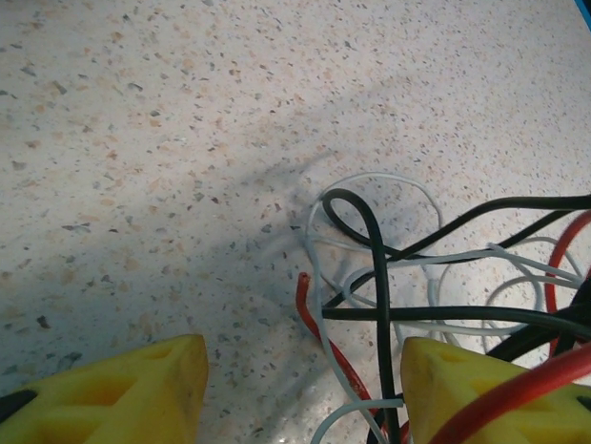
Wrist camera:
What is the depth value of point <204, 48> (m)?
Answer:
0.141 metres
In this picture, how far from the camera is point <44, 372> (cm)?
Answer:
9.3 centimetres
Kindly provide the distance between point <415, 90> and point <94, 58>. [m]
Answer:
0.158 metres
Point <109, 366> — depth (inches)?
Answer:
2.9 inches
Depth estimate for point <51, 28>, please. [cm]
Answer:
11.5 centimetres
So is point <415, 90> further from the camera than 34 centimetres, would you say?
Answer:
No
